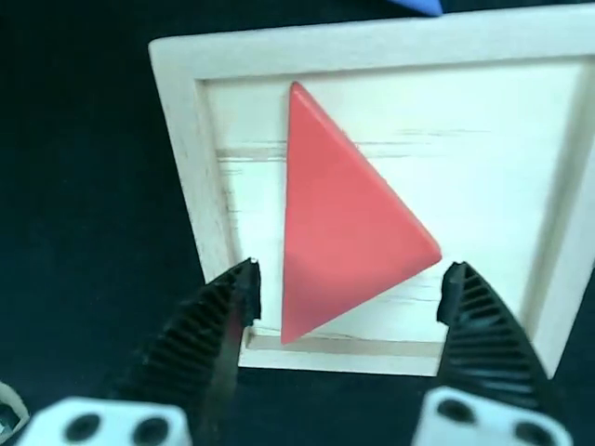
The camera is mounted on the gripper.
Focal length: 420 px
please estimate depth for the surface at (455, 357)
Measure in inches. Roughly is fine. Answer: 4 inches
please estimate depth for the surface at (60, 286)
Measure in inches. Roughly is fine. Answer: 7 inches
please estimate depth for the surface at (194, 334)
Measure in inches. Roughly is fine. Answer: 4 inches
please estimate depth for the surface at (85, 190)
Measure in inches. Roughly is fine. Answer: 6 inches
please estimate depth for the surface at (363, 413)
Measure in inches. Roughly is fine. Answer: 8 inches
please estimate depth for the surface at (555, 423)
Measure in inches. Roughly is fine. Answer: 3 inches
